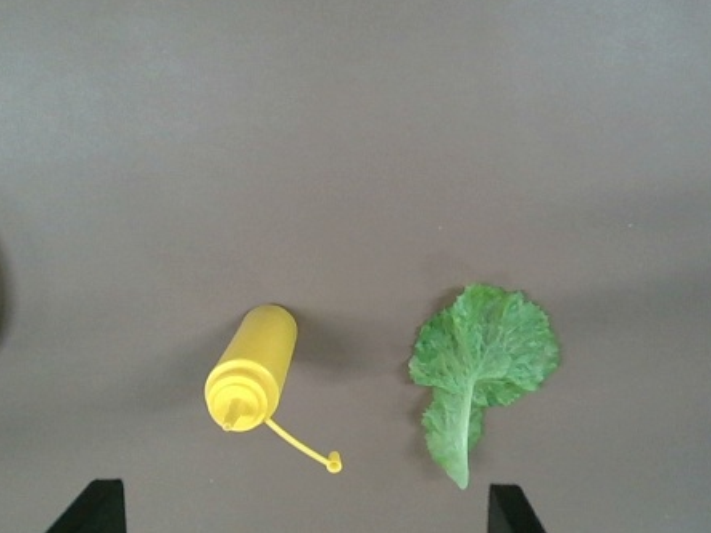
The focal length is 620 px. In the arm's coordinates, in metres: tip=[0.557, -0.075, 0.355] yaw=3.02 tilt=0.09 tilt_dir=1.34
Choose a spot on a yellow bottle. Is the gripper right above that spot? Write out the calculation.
Yellow bottle: at (244, 386)
Spot straight below the gripper: (339, 257)
Offset right in the image: about -0.057 m
Offset up in the image: about -0.053 m
Image right, in the arm's axes = (cos(yaw), sin(yaw)) = (cos(3.02), sin(3.02)) = (-0.993, 0.121)
Image up, in the arm's axes = (-sin(yaw), cos(yaw)) = (-0.121, -0.993)
Move = offset right * image right + offset up * image up = -0.057 * (-0.993, 0.121) + (-0.053) * (-0.121, -0.993) = (0.063, 0.046) m
New position = tip + move = (0.557, -0.075) + (0.063, 0.046) = (0.620, -0.029) m
Distance to move = sqrt(0.063^2 + 0.046^2) = 0.078 m
Lined up (within 0.02 m)? 0.078 >= 0.02, so no
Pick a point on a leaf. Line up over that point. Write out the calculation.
Leaf: at (486, 351)
Spot straight below the gripper: (339, 257)
Offset right in the image: about 0.119 m
Offset up in the image: about -0.078 m
Image right, in the arm's axes = (cos(yaw), sin(yaw)) = (cos(3.02), sin(3.02)) = (-0.993, 0.121)
Image up, in the arm's axes = (-sin(yaw), cos(yaw)) = (-0.121, -0.993)
Move = offset right * image right + offset up * image up = 0.119 * (-0.993, 0.121) + (-0.078) * (-0.121, -0.993) = (-0.109, 0.092) m
New position = tip + move = (0.557, -0.075) + (-0.109, 0.092) = (0.448, 0.017) m
Distance to move = sqrt((-0.109)^2 + 0.092^2) = 0.143 m
Lined up already (within 0.02 m)? 0.143 >= 0.02, so no
